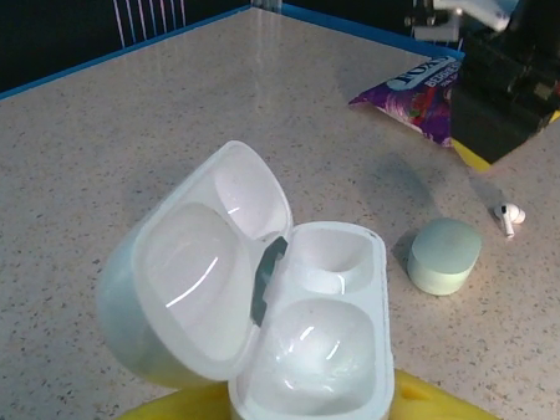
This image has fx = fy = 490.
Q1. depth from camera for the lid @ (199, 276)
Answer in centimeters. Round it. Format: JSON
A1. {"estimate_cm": 7}

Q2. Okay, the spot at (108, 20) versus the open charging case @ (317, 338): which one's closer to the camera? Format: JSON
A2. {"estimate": "open charging case @ (317, 338)"}

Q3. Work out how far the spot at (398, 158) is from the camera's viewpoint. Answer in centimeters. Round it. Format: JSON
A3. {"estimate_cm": 44}

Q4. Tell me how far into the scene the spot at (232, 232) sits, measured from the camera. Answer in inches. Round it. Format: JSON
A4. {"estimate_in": 3}

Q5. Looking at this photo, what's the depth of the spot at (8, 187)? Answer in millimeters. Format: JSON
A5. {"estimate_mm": 384}

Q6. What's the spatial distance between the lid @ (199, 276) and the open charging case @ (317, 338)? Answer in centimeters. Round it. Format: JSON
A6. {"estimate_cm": 2}

